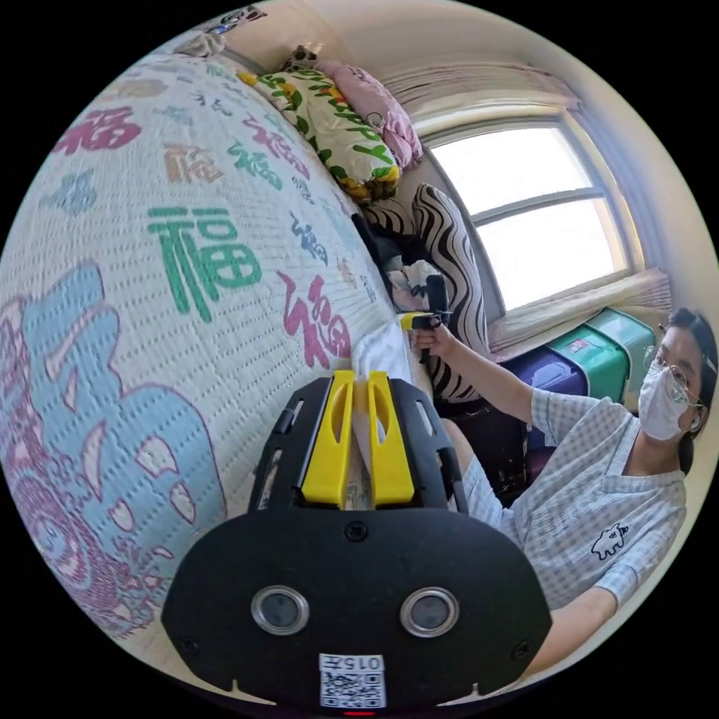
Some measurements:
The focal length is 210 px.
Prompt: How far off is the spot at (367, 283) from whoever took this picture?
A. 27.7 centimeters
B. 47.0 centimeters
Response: B

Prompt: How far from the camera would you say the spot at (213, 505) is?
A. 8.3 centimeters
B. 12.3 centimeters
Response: A

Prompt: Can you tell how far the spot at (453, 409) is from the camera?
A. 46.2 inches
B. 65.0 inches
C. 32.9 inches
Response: C

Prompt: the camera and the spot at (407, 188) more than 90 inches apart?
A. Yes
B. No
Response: B

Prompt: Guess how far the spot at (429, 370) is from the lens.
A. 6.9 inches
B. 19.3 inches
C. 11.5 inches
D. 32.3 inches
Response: D

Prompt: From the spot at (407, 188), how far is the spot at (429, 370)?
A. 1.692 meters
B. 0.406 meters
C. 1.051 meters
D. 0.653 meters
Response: C

